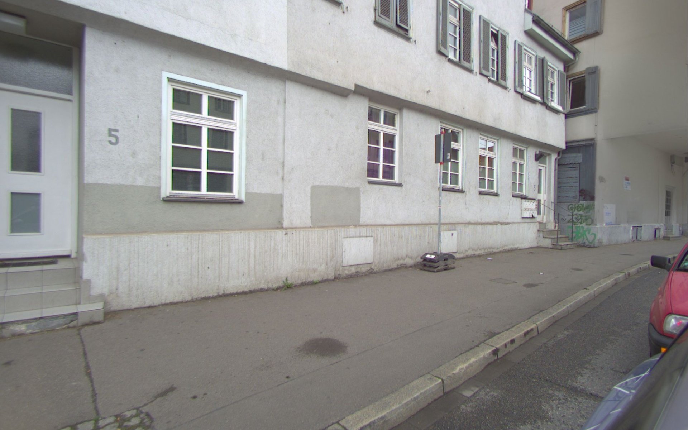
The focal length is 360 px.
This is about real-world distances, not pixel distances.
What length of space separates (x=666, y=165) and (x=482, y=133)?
12.8 meters

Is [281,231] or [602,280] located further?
[602,280]

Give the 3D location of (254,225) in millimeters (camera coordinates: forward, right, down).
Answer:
(5731, -1366, 231)

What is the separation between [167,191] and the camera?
4.95 m

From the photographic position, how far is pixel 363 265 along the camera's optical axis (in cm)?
707

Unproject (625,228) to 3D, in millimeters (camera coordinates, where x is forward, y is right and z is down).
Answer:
(14041, 11303, 667)

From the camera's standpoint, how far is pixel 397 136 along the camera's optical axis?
8.03m

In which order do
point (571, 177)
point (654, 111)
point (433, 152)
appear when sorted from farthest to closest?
1. point (654, 111)
2. point (571, 177)
3. point (433, 152)

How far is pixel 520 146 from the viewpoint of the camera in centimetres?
1202

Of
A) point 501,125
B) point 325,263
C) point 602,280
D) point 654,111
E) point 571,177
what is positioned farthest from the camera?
point 654,111

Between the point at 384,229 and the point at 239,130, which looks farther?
the point at 384,229

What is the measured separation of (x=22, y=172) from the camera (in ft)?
15.2

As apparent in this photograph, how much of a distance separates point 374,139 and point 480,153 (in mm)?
3938

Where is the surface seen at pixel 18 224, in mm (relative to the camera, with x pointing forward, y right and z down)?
(4630, -4182, 166)

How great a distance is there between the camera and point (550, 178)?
13607 millimetres

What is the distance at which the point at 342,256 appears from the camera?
673 cm

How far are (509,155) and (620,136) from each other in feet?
20.4

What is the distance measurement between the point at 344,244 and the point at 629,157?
14011 mm

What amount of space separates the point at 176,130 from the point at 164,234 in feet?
4.70

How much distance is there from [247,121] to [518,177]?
9729mm

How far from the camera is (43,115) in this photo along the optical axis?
4.73m

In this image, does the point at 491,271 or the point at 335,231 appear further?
the point at 491,271

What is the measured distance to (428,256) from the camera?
7.72 metres
